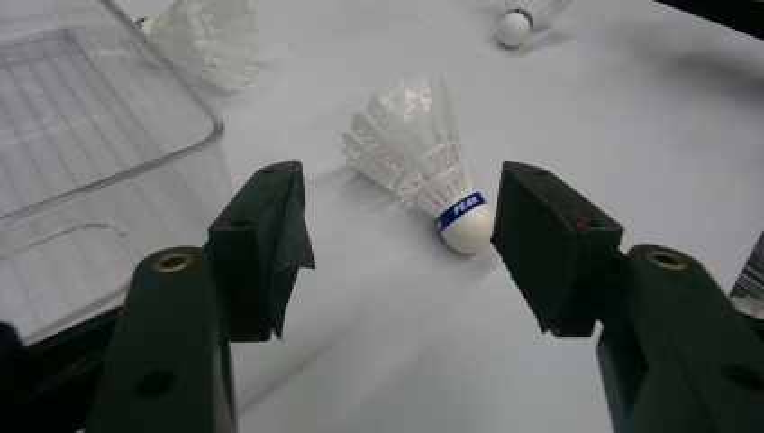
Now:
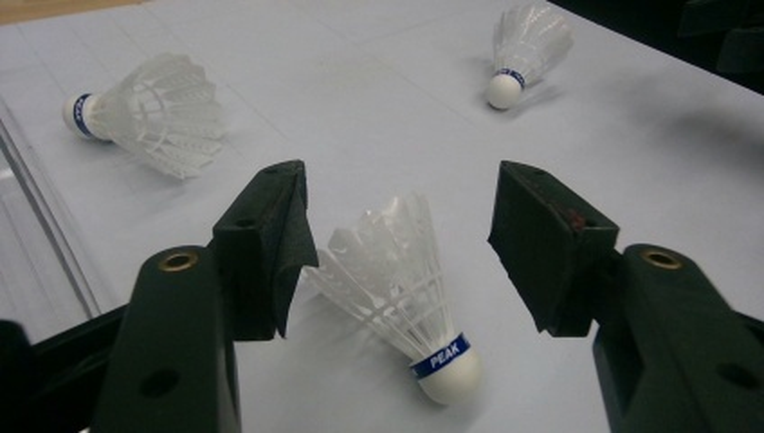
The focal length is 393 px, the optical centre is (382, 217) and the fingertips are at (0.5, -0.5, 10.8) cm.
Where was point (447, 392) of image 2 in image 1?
[467, 240]
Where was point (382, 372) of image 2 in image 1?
[411, 234]
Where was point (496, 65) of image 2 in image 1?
[506, 7]
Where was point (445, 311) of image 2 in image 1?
[465, 173]
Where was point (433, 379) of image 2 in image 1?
[455, 227]
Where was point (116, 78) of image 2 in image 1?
[167, 2]
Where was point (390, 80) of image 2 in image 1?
[407, 23]
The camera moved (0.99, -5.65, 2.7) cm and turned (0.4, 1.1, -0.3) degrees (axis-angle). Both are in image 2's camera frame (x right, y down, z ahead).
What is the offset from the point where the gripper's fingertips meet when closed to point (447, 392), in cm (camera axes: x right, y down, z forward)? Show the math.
Same point in image 1: (467, 240)
Lens distortion: small
With the camera's turn undone = (467, 240) rotated by (-0.4, -1.1, 0.3) degrees = (459, 243)
Parallax in y = 243 - 392 = -149 px
Pixels from centre = 243 - 217 = 26 px
Depth = (focal length * move down - pixels from centre * move ahead) / parallax = (393 * (-5.65) - 26 * 2.7) / (-149) = (-2220.45 - 70.2) / (-149) = -2290.65 / (-149) = 15.4 cm
Right of the camera = (x - centre x) * depth / focal length = (447 - 382) * 15.4 / 393 = 2.5 cm
Down from the camera = (y - centre y) * depth / focal length = (392 - 217) * 15.4 / 393 = 6.9 cm
Offset = (right, down, depth) - fingertips = (2.5, 6.9, 15.4) - (0.5, -0.5, 10.8) = (2.0, 7.4, 4.6) cm
Would the fingertips close on that exact spot? no
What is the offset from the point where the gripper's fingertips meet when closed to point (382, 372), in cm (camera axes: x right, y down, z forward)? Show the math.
Same point in image 1: (411, 234)
Lens distortion: small
With the camera's turn undone = (411, 234) rotated by (-0.4, -1.1, 0.3) degrees = (403, 237)
Parallax in y = 237 - 372 = -135 px
Pixels from centre = 237 - 217 = 20 px
Depth = (focal length * move down - pixels from centre * move ahead) / parallax = (393 * (-5.65) - 20 * 2.7) / (-135) = (-2220.45 - 54) / (-135) = -2274.45 / (-135) = 16.8 cm
Right of the camera = (x - centre x) * depth / focal length = (382 - 382) * 16.8 / 393 = 0.0 cm
Down from the camera = (y - centre y) * depth / focal length = (372 - 217) * 16.8 / 393 = 6.6 cm
Offset = (right, down, depth) - fingertips = (0.0, 6.6, 16.8) - (0.5, -0.5, 10.8) = (-0.5, 7.1, 6.0) cm
Would the fingertips close on that exact spot? no
